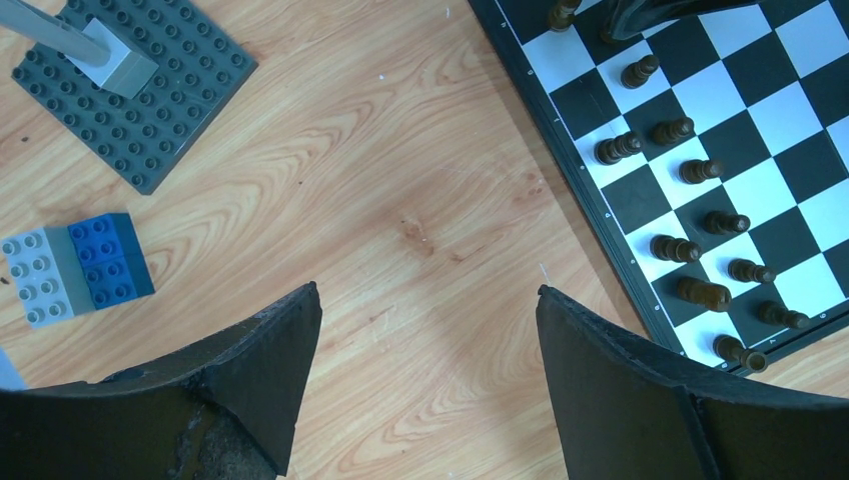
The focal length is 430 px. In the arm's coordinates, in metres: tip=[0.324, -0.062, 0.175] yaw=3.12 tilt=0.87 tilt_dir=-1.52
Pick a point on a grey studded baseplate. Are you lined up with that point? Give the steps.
Grey studded baseplate: pixel (139, 130)
Where the gripper would land if lowered straight down: (447, 263)
Offset right in the image ≈ -0.223 m
Offset up in the image ≈ 0.092 m
Image right, in the arm's axes = (cos(yaw), sin(yaw)) = (cos(3.12), sin(3.12)) = (-1.000, 0.022)
Image up, in the arm's axes = (-sin(yaw), cos(yaw)) = (-0.022, -1.000)
Move = offset right · image right + offset up · image up = -0.223 · (-1.000, 0.022) + 0.092 · (-0.022, -1.000) = (0.221, -0.097) m
Goal = tip + move = (0.324, -0.062) + (0.221, -0.097) = (0.545, -0.159) m
Length of the move = √(0.221² + (-0.097)²) = 0.241 m
Lined up (within 0.02 m)? 0.241 ≥ 0.02, so no
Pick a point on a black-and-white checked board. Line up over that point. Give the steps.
Black-and-white checked board: pixel (753, 75)
Where the gripper would land if lowered straight down: (447, 263)
Offset right in the image ≈ 0.195 m
Offset up in the image ≈ 0.126 m
Image right, in the arm's axes = (cos(yaw), sin(yaw)) = (cos(3.12), sin(3.12)) = (-1.000, 0.022)
Image up, in the arm's axes = (-sin(yaw), cos(yaw)) = (-0.022, -1.000)
Move = offset right · image right + offset up · image up = 0.195 · (-1.000, 0.022) + 0.126 · (-0.022, -1.000) = (-0.198, -0.122) m
Goal = tip + move = (0.324, -0.062) + (-0.198, -0.122) = (0.126, -0.184) m
Length of the move = √((-0.198)² + (-0.122)²) = 0.233 m
Lined up to begin with (within 0.02 m)? 0.233 ≥ 0.02, so no
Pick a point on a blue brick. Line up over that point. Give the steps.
Blue brick: pixel (104, 237)
Where the gripper would land if lowered straight down: (447, 263)
Offset right in the image ≈ -0.243 m
Offset up in the image ≈ 0.015 m
Image right, in the arm's axes = (cos(yaw), sin(yaw)) = (cos(3.12), sin(3.12)) = (-1.000, 0.022)
Image up, in the arm's axes = (-sin(yaw), cos(yaw)) = (-0.022, -1.000)
Move = offset right · image right + offset up · image up = -0.243 · (-1.000, 0.022) + 0.015 · (-0.022, -1.000) = (0.243, -0.020) m
Goal = tip + move = (0.324, -0.062) + (0.243, -0.020) = (0.567, -0.082) m
Length of the move = √(0.243² + (-0.020)²) = 0.244 m
Lined up to begin with (within 0.02 m)? 0.244 ≥ 0.02, so no
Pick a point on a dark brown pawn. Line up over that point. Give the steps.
Dark brown pawn: pixel (729, 349)
Where the gripper would land if lowered straight down: (447, 263)
Offset right in the image ≈ 0.183 m
Offset up in the image ≈ -0.050 m
Image right, in the arm's axes = (cos(yaw), sin(yaw)) = (cos(3.12), sin(3.12)) = (-1.000, 0.022)
Image up, in the arm's axes = (-sin(yaw), cos(yaw)) = (-0.022, -1.000)
Move = offset right · image right + offset up · image up = 0.183 · (-1.000, 0.022) + (-0.050) · (-0.022, -1.000) = (-0.182, 0.054) m
Goal = tip + move = (0.324, -0.062) + (-0.182, 0.054) = (0.142, -0.008) m
Length of the move = √((-0.182)² + 0.054²) = 0.190 m
Lined up to begin with (within 0.02 m)? 0.190 ≥ 0.02, so no
